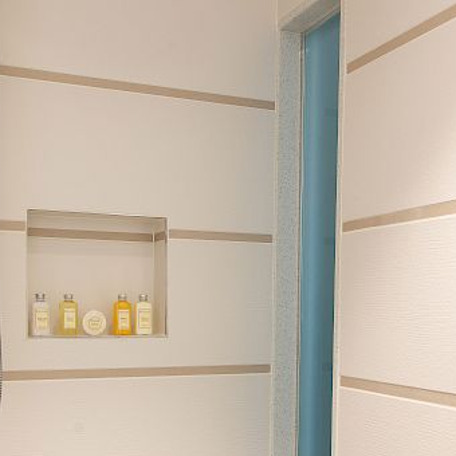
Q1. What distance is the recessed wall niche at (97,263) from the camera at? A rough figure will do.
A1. 2.2 m.

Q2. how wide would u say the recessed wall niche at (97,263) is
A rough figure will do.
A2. 0.3 m.

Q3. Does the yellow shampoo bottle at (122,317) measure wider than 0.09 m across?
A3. No.

